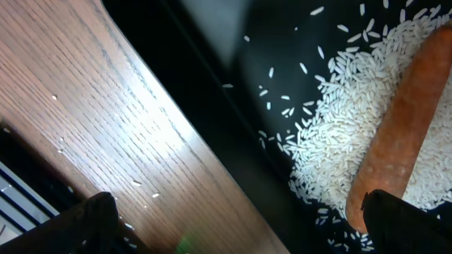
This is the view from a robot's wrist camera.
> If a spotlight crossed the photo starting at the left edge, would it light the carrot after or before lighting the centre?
after
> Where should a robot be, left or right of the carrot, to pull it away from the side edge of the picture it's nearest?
left
